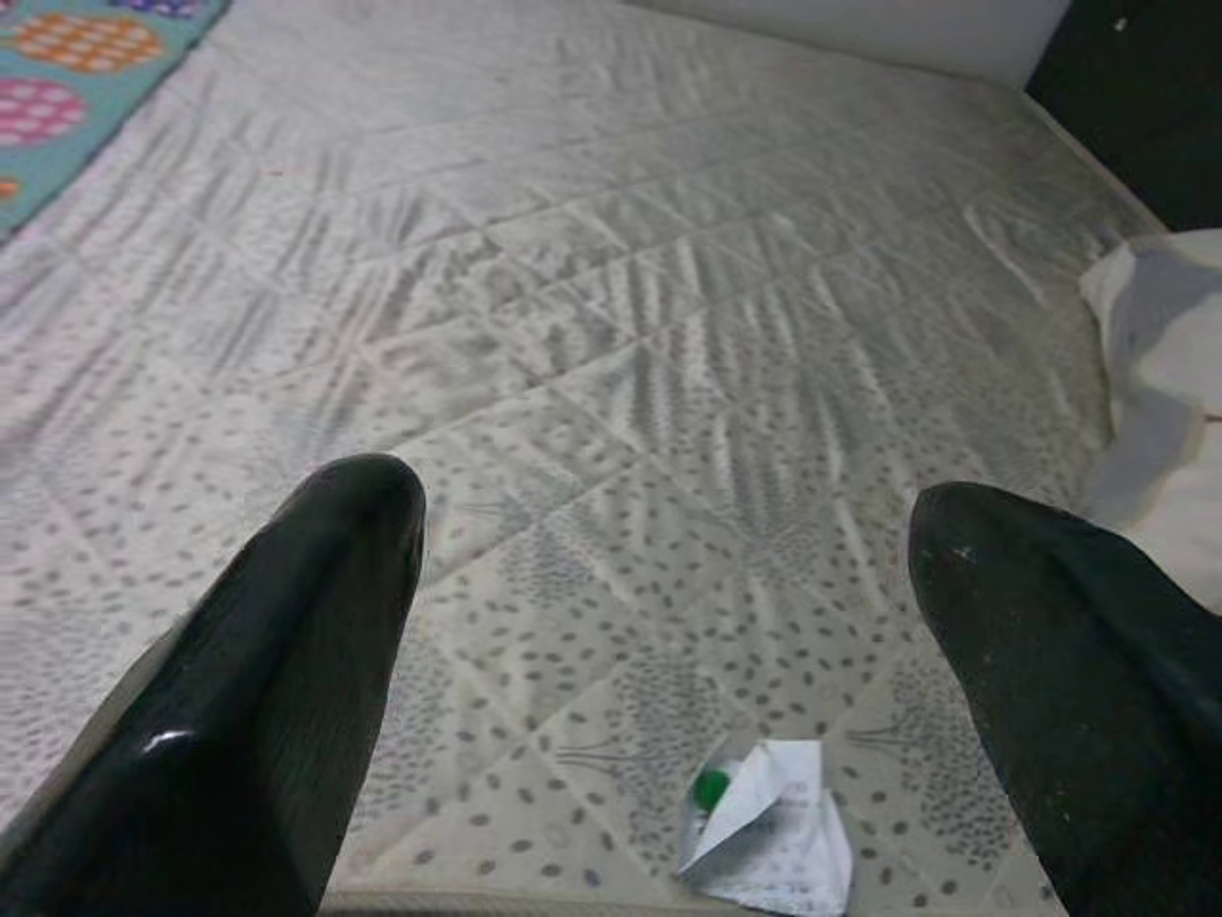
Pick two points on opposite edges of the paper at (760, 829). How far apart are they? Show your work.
Actual span ~ 7.5 cm
Edge pixels: (686, 829), (842, 829)
Span in the image = 842 - 686 = 156 px
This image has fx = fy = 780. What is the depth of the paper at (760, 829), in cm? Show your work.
Depth = focal length * actual span / span in the image = 780 * 7.5 / 156 = 37.5 cm
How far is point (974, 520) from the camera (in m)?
0.09
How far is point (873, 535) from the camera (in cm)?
53.2
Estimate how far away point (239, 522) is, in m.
0.43
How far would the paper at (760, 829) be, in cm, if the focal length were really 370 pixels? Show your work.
Depth = focal length * actual span / span in the image = 370 * 7.5 / 156 = 17.8 cm
